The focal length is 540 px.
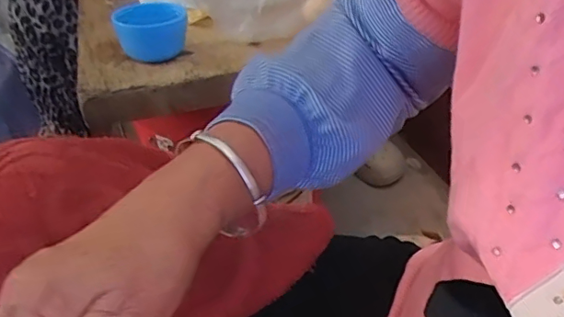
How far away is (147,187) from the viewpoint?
0.267 m

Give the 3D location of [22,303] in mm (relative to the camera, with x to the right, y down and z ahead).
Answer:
(-105, 59, 219)

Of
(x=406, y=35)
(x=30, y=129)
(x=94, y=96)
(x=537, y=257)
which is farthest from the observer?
(x=30, y=129)

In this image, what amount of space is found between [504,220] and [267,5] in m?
0.468

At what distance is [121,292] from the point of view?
0.742ft

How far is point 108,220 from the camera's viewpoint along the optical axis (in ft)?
0.807

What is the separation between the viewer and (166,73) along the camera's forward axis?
1.863 feet

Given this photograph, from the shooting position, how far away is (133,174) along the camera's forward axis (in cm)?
36.1

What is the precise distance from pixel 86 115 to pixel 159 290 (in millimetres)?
362

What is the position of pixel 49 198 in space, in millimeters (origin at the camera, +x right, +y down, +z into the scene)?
(-138, 24, 323)

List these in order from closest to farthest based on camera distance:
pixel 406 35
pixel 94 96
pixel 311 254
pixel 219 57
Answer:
pixel 406 35, pixel 311 254, pixel 94 96, pixel 219 57

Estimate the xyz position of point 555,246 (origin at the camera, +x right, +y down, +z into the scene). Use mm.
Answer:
(99, 32, 198)

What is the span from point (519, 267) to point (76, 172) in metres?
0.258

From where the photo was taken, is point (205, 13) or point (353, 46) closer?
point (353, 46)

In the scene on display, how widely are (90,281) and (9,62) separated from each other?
972 mm

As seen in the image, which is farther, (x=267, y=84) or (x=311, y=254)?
(x=311, y=254)

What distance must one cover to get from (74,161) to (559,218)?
0.275m

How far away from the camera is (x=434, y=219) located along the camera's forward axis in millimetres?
1052

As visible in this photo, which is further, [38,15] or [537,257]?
[38,15]

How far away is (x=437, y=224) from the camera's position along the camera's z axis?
1027mm

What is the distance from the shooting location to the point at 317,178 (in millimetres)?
342

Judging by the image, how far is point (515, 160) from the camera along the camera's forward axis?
20.7cm
